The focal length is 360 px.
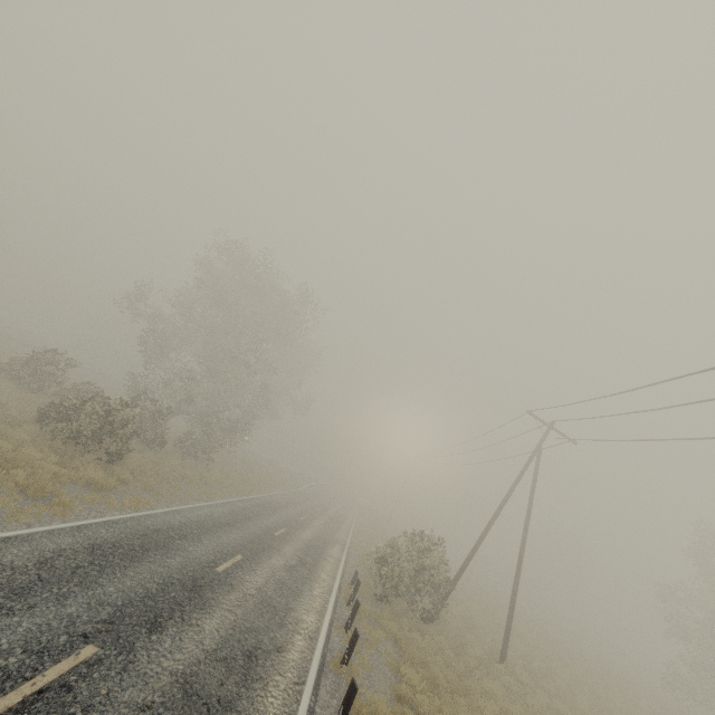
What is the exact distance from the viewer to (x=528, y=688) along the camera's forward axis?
1534 centimetres

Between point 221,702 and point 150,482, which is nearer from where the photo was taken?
point 221,702

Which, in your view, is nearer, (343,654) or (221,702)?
(221,702)

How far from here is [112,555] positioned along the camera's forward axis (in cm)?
881

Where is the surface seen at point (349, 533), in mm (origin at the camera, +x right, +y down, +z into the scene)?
(-700, 14704, 29875)

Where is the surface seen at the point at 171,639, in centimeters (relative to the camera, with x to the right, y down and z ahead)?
(-362, 550, 696)

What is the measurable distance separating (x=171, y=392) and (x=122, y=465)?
10.8 m

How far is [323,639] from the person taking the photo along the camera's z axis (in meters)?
10.3

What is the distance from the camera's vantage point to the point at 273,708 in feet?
21.9

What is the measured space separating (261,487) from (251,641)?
2429 centimetres

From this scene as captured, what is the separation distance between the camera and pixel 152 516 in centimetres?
1259

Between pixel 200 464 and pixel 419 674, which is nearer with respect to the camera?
pixel 419 674

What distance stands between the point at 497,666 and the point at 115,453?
19.2 m

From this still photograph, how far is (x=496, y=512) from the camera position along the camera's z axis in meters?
18.6

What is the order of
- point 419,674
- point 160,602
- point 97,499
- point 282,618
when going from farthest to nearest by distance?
point 97,499 → point 419,674 → point 282,618 → point 160,602

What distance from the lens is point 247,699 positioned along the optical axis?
21.4 ft

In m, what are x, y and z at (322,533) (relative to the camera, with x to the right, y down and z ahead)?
(-2.36, 11.78, 23.94)

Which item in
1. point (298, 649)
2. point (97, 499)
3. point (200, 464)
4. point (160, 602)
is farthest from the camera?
point (200, 464)
